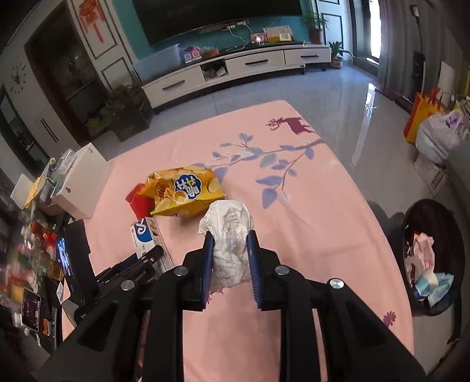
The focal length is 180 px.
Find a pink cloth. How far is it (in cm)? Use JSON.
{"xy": [310, 214], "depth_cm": 26.1}
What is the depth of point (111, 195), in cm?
40.5
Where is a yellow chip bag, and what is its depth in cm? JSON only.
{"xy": [183, 191], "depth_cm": 26.5}
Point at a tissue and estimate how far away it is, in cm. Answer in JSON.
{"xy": [227, 219], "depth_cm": 12.5}
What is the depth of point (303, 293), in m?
0.062
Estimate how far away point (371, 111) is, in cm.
101.6
